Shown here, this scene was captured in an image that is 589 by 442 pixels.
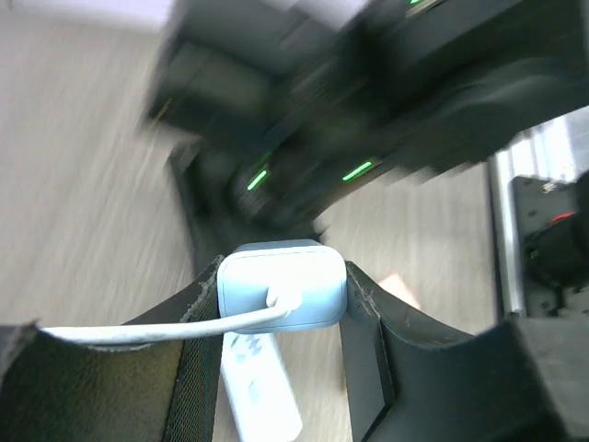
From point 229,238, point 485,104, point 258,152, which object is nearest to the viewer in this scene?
point 485,104

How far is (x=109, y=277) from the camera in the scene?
33.2 cm

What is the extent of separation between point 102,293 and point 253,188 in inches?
8.16

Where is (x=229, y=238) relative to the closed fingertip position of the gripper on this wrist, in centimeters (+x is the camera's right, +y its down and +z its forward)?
(-3.8, -0.8, 7.8)

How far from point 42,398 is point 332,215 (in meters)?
0.347

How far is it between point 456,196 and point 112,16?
505 mm

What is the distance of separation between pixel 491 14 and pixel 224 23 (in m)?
0.081

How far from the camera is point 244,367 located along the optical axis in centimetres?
28.3

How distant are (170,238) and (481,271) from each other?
31.3cm

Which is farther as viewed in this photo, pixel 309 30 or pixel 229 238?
pixel 229 238

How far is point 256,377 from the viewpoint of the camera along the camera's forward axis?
282 millimetres

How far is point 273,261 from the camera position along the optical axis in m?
0.116

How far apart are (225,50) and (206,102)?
20 mm

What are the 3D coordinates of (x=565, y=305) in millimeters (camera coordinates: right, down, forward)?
(259, 79, 343)

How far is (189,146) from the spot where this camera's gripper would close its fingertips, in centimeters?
13.2

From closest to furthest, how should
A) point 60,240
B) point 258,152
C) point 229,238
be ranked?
point 258,152, point 229,238, point 60,240

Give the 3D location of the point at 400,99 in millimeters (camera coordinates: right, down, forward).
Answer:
(38, -44, 128)

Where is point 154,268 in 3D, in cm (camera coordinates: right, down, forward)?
(-13.3, 4.3, 33.9)

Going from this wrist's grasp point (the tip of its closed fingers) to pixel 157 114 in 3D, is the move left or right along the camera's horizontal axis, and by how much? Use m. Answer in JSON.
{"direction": "left", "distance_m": 0.049}

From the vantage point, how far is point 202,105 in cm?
13.5

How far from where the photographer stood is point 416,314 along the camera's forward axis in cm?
9.0

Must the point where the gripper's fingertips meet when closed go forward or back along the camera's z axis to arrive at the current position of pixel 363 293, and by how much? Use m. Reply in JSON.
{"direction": "back", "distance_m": 0.042}

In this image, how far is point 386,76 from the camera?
0.127 m

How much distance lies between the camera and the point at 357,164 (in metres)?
0.162

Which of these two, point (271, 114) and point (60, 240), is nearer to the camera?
point (271, 114)

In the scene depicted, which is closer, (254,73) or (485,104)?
(485,104)

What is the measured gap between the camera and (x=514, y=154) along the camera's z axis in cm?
43.1
